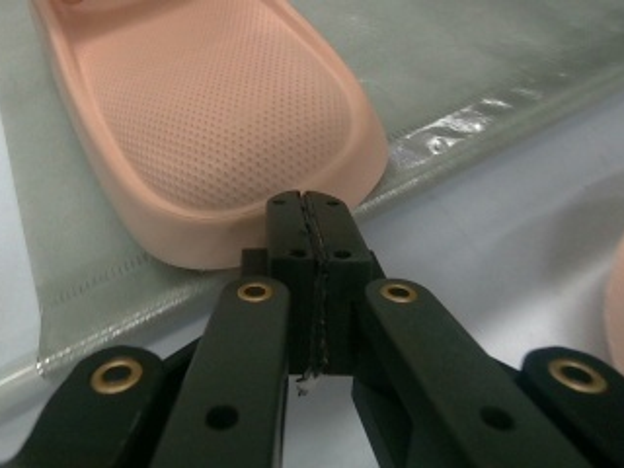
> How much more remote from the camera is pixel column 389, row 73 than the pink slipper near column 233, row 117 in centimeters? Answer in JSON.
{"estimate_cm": 5.2}
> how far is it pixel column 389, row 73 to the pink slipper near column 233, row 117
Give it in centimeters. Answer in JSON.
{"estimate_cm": 8.1}
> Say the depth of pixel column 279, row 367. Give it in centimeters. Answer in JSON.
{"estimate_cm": 5.9}
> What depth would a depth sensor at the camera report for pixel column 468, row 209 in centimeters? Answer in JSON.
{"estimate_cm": 14.2}
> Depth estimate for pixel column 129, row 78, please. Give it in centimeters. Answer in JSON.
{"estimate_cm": 13.5}
